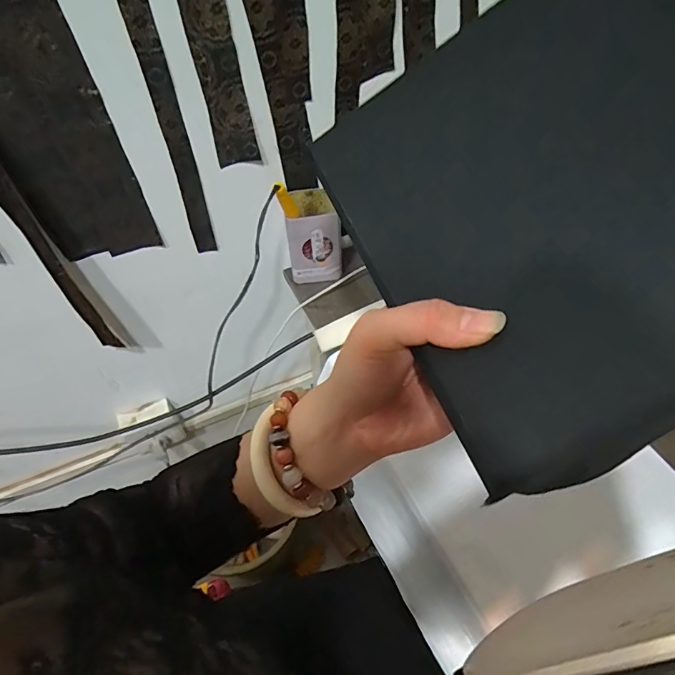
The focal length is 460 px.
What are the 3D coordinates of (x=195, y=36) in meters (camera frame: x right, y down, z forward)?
(-0.137, -0.291, 0.446)

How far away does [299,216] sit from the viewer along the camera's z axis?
1.899ft

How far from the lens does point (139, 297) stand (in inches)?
25.51

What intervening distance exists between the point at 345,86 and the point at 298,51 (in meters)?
0.077

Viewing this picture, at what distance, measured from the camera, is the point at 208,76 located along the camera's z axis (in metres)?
0.476

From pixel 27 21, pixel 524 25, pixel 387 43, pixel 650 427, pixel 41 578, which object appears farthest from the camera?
pixel 387 43

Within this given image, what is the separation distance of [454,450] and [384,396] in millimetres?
282

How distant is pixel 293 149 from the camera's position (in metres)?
0.576

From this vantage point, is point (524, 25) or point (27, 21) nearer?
point (524, 25)

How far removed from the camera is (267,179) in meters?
0.582

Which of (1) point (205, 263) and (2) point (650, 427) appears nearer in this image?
(2) point (650, 427)

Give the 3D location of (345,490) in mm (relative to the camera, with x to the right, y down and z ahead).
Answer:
(5, 103, 310)

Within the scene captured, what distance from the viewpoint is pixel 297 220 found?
577 mm

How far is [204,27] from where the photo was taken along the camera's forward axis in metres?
0.438

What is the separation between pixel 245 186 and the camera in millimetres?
577

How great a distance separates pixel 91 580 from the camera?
0.246 m

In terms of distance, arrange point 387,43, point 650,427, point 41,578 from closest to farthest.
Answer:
point 650,427 < point 41,578 < point 387,43

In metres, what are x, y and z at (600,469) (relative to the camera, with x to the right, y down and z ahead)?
(0.105, 0.053, 0.184)

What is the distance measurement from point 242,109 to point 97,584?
471mm

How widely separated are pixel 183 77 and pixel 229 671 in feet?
1.641

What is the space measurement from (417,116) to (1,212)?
1.464ft

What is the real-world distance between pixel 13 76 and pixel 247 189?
0.251 meters

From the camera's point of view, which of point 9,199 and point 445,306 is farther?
point 9,199
